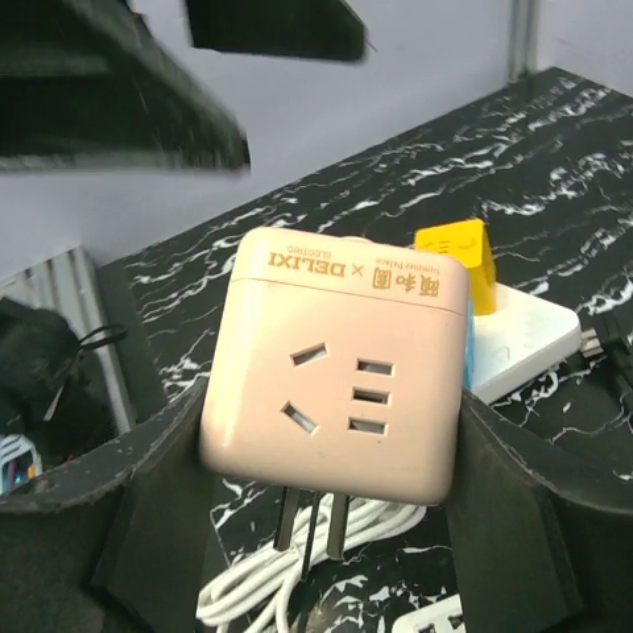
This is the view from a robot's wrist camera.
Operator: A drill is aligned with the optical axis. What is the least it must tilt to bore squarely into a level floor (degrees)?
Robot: ~44°
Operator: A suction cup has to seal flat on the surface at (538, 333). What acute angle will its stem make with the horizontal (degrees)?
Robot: ~80°
